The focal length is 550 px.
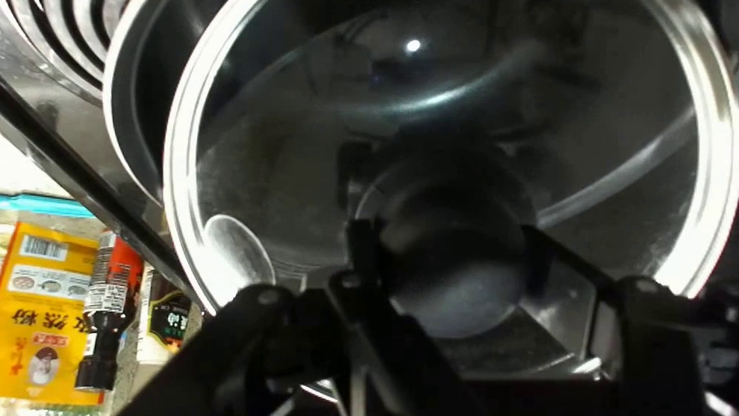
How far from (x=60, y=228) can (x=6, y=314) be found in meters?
0.096

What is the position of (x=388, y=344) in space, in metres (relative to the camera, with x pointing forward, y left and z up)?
(0.096, -0.003, -0.024)

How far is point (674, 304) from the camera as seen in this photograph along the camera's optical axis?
0.122 m

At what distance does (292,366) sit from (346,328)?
0.060 feet

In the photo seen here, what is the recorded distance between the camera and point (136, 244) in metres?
0.466

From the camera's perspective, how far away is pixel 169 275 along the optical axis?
21.02 inches

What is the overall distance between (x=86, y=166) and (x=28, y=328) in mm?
252

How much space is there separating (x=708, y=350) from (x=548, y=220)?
8.3cm

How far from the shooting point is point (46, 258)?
55.1 cm

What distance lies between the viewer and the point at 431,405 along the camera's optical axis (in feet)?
0.261

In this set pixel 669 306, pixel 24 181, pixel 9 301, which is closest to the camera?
pixel 669 306

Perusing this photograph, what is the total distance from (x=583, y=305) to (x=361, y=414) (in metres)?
0.057

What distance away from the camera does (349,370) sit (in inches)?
4.40

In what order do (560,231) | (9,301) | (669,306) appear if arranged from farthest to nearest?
(9,301) → (560,231) → (669,306)

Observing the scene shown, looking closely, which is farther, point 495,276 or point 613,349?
point 495,276

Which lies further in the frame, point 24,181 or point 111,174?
point 24,181

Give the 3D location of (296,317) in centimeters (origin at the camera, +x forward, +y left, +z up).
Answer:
(11.8, 1.6, -2.4)

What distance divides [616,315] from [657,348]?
0.052ft

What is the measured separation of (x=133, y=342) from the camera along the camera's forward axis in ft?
2.029

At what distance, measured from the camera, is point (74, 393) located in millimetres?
520

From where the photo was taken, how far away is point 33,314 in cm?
52.9

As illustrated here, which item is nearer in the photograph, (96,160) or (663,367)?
(663,367)

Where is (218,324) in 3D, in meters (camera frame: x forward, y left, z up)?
(0.107, 0.030, -0.023)
